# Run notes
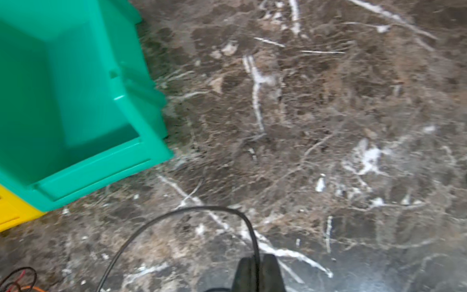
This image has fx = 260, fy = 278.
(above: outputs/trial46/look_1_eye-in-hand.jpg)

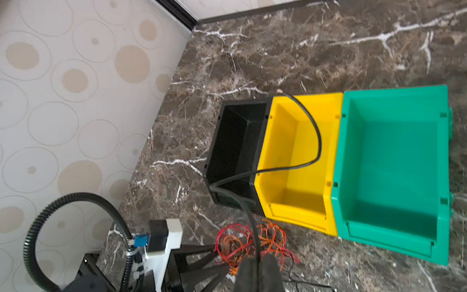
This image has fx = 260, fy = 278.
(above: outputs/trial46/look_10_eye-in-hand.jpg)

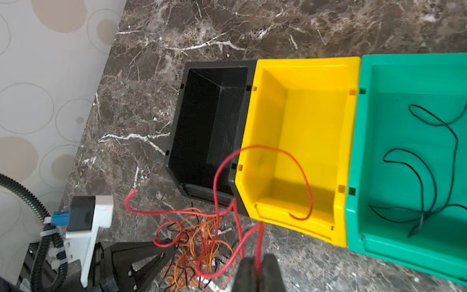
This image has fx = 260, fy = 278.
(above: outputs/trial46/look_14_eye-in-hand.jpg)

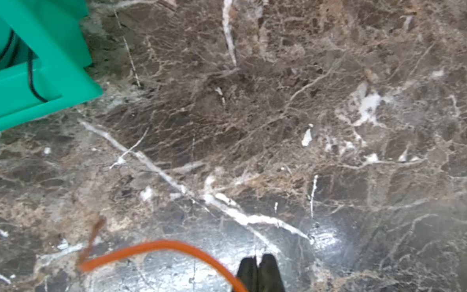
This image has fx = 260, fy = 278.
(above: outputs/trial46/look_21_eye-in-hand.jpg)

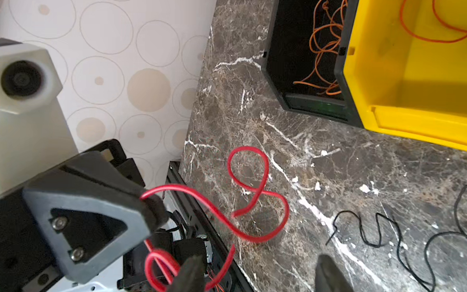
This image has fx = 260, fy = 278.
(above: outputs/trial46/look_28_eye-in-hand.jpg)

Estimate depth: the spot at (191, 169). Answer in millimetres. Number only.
654
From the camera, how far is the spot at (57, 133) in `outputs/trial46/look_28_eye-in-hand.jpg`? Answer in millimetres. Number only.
185
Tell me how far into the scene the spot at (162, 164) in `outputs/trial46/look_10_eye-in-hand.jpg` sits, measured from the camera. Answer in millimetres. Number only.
718
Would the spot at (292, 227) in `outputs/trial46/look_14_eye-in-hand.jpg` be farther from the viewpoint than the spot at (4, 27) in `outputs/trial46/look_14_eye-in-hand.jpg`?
no
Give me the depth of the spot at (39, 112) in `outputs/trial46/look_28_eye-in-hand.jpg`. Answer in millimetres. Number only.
174
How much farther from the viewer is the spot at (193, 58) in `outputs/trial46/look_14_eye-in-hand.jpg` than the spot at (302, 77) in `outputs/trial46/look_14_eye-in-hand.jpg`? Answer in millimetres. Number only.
178
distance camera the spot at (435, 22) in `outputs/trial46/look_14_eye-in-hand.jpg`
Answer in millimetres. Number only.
272
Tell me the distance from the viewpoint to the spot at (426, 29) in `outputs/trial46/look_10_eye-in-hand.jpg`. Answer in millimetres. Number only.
376
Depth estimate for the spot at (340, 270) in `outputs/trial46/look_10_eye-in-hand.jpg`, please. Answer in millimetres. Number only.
370
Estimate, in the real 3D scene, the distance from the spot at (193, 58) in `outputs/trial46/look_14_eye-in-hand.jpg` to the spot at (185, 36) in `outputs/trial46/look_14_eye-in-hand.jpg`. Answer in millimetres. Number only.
56
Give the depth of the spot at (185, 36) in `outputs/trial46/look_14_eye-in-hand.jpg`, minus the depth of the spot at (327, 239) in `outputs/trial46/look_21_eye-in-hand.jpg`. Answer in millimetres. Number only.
322
